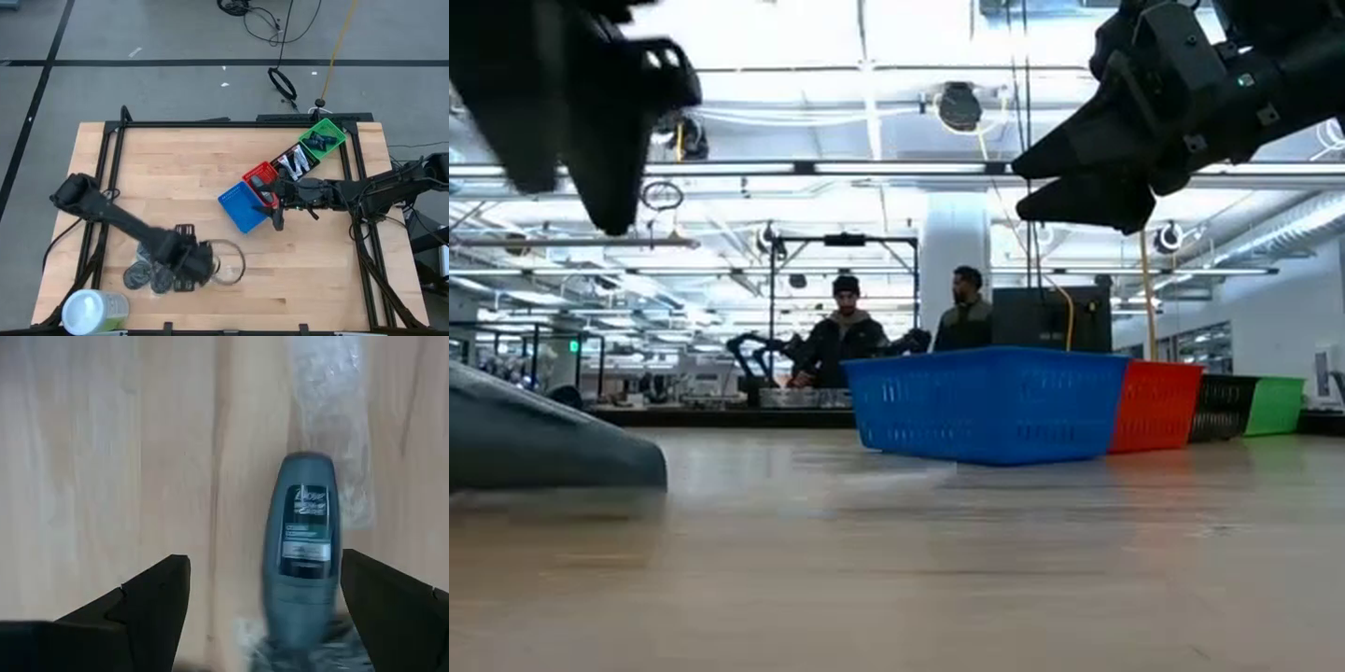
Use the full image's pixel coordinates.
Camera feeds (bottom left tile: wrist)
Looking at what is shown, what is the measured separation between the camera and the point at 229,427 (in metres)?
0.185

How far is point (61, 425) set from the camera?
0.642 feet

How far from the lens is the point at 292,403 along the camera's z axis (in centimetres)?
17.8

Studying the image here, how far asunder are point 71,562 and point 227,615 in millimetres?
115

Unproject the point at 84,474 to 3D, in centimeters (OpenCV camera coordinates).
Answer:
(-9.1, -1.9, 20.0)

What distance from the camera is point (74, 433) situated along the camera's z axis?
196mm

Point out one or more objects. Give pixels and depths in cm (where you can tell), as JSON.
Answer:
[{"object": "dark grey bottle", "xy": [302, 556], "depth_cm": 16.0}, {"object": "clear crumpled wrapper", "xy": [329, 420]}]

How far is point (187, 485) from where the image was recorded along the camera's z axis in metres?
0.195

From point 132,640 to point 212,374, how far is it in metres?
0.158

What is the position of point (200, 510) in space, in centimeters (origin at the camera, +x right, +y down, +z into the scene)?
(-1.5, 0.4, 19.7)

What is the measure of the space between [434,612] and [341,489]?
132 mm

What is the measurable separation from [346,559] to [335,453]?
0.325ft

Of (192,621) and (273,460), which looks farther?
(192,621)

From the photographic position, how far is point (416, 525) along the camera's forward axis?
0.185 metres

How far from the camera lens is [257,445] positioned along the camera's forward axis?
0.608 feet

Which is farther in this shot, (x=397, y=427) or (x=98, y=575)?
(x=98, y=575)

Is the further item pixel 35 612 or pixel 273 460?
pixel 35 612

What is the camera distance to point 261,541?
19.7cm
